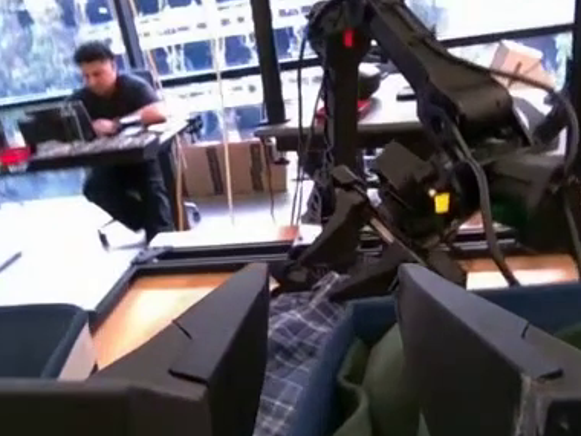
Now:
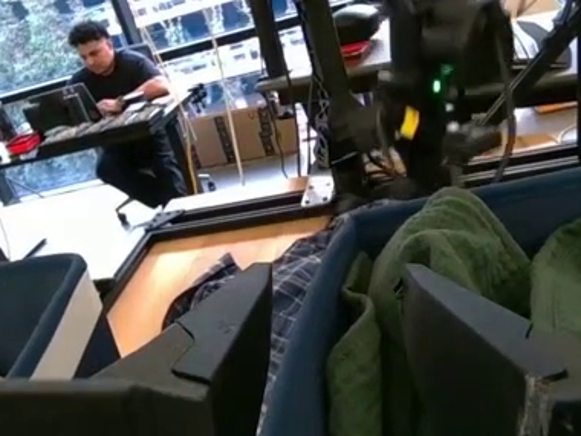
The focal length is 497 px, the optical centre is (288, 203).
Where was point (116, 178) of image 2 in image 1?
[102, 197]
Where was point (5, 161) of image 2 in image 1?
out of view
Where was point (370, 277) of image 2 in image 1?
[366, 367]
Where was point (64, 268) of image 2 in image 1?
[66, 321]
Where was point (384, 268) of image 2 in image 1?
[381, 365]
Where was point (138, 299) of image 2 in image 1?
[120, 331]
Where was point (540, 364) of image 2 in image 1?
on the gripper
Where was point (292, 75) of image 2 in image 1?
[292, 124]
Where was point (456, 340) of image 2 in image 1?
on the gripper
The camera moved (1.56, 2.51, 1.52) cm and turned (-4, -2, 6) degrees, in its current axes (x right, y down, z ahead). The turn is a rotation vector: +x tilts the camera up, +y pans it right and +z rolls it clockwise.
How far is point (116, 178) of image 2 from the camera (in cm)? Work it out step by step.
In image 1: (102, 197)
Lens distortion: small
With the camera's turn undone = (102, 197) rotated by (4, 2, -6) degrees = (120, 181)
Shift in x = 120 - 116 = 4 px, too small to triangulate
Estimated depth ≈ 305.3 cm
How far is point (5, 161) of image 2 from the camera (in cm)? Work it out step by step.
In image 1: out of view, so can't triangulate
Estimated depth ≈ 239.5 cm
